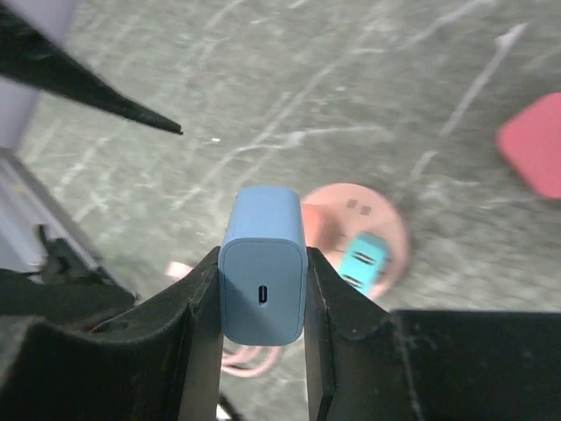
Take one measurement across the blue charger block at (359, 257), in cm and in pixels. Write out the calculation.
True size ~ 2.7 cm
Endpoints: (346, 249), (381, 272)
Apparent size = sqrt((381 - 346)**2 + (272 - 249)**2) = 42 px
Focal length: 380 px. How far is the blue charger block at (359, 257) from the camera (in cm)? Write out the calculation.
Depth = focal length * true size / apparent size = 380 * 2.7 / 42 = 24.4 cm
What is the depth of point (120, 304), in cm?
19.6
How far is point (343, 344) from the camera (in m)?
0.063
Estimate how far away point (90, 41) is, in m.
0.511
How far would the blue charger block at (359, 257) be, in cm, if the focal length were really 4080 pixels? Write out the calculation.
Depth = focal length * true size / apparent size = 4080 * 2.7 / 42 = 262.3 cm
